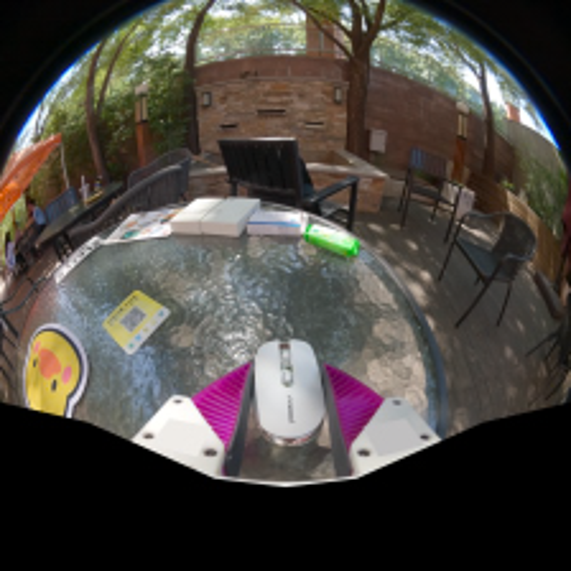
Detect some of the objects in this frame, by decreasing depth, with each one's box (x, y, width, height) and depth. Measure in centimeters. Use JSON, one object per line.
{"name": "white box", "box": [370, 130, 17, 23], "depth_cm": 322.1}
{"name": "black wicker chair", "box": [398, 148, 61, 94], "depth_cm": 190.5}
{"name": "black wicker chair", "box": [127, 148, 64, 51], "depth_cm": 175.8}
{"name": "black wooden armchair", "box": [219, 138, 140, 91], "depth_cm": 81.4}
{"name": "black wicker chair", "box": [69, 166, 117, 81], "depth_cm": 69.8}
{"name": "white box", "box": [199, 199, 61, 38], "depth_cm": 38.5}
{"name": "white box", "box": [247, 209, 59, 28], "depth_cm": 38.4}
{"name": "white box", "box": [171, 199, 53, 36], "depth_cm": 38.1}
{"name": "green plastic bottle", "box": [303, 224, 56, 33], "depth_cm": 35.6}
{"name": "yellow QR code card", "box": [102, 291, 69, 63], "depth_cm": 24.4}

